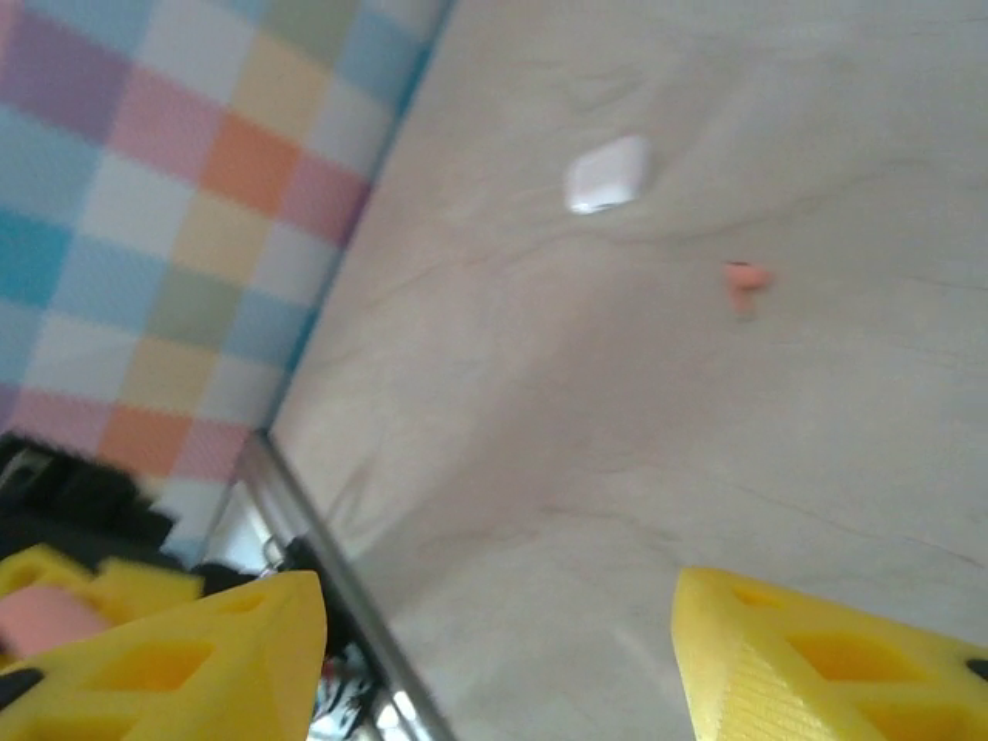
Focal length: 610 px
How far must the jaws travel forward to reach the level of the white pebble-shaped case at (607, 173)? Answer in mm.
358

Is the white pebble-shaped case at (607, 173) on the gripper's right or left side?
right

